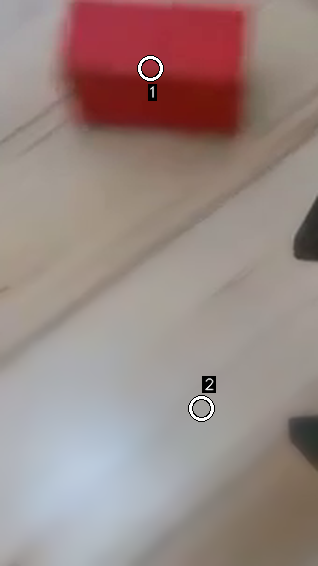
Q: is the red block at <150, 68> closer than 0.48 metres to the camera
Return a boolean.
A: True
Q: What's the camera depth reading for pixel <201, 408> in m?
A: 0.195
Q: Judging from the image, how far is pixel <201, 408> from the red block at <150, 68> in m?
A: 0.111
